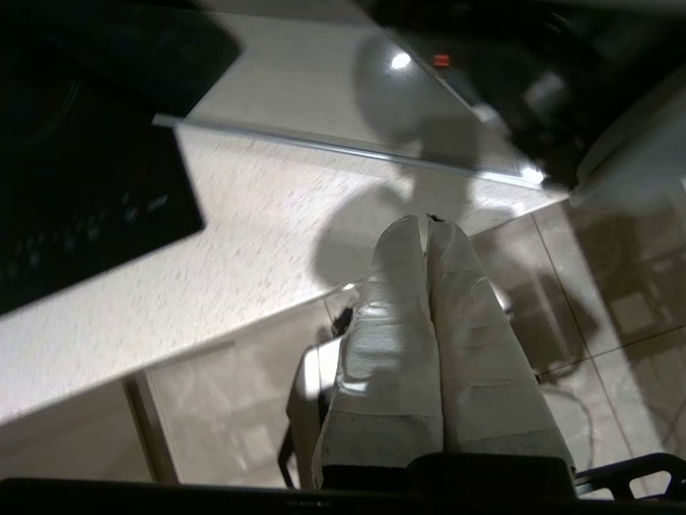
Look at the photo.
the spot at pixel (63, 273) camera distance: 48.1 cm
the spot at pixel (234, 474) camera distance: 129.6 cm
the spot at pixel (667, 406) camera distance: 100.8 cm
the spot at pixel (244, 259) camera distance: 42.9 cm
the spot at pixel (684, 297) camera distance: 98.5 cm
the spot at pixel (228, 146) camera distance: 43.2 cm
